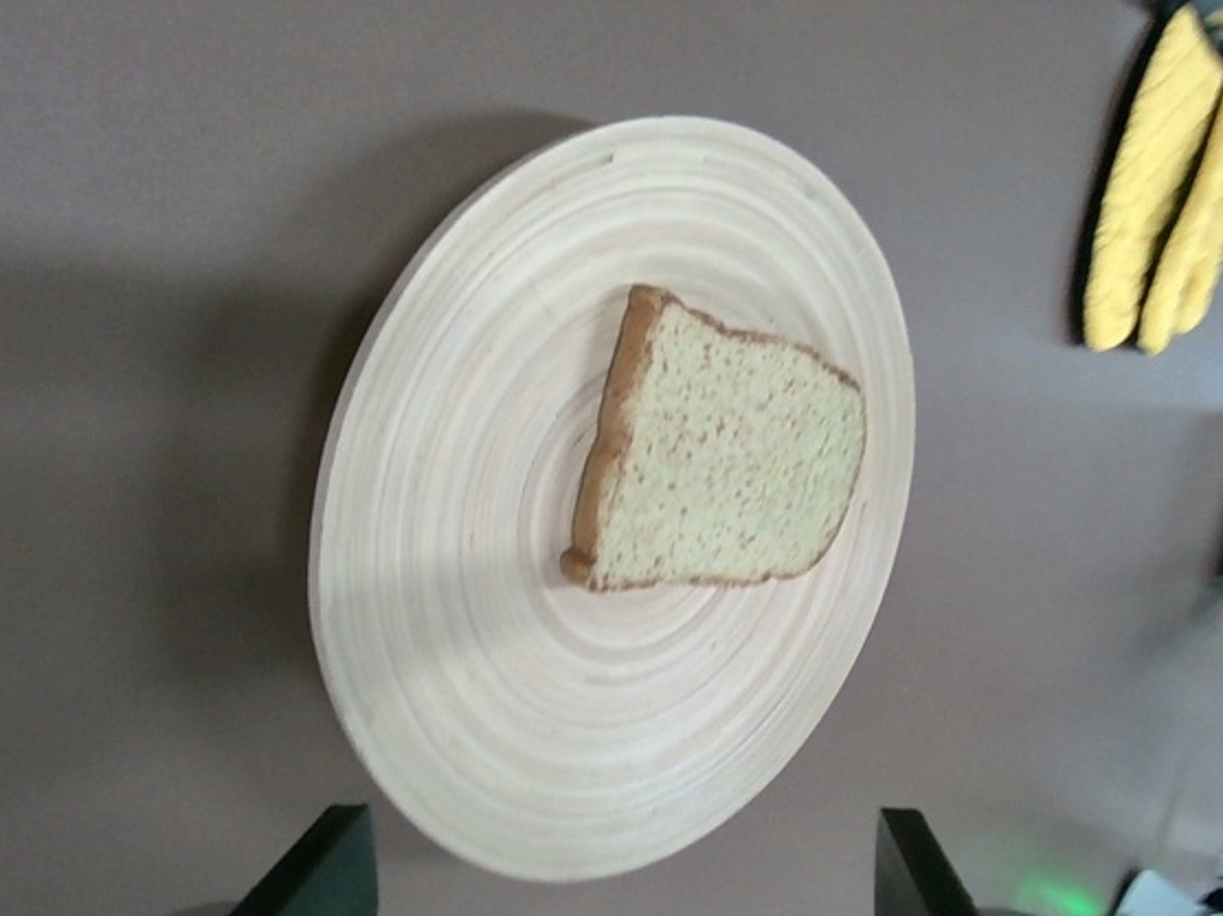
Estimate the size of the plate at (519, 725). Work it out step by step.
Real span ~ 28.6 cm
Edge pixels: (487, 868), (735, 126)
Span in the image = sqrt((735 - 487)**2 + (868 - 126)**2) = 782 px
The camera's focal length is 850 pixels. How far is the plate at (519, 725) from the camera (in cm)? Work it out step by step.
Depth = focal length * real span / span in the image = 850 * 28.6 / 782 = 31.1 cm
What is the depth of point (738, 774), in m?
0.415
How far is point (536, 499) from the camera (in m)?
0.323
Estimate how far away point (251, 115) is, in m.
0.238
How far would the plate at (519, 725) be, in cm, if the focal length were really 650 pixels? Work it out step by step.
Depth = focal length * real span / span in the image = 650 * 28.6 / 782 = 23.8 cm
